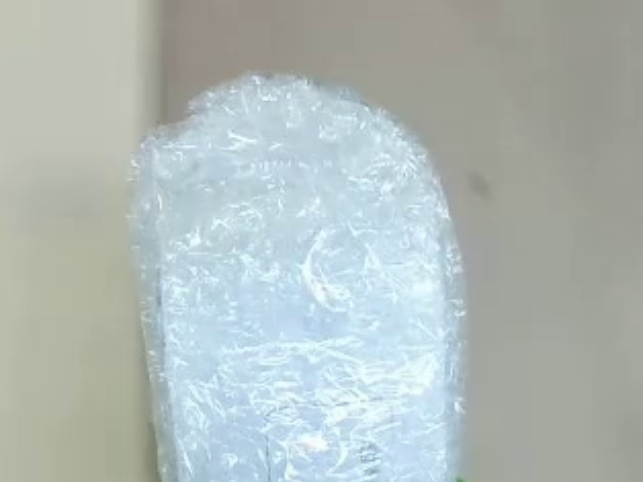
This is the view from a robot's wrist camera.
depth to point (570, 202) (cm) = 52.4
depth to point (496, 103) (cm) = 51.7
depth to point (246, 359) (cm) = 11.3
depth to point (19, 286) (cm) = 35.2
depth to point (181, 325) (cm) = 11.2
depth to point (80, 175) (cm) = 36.0
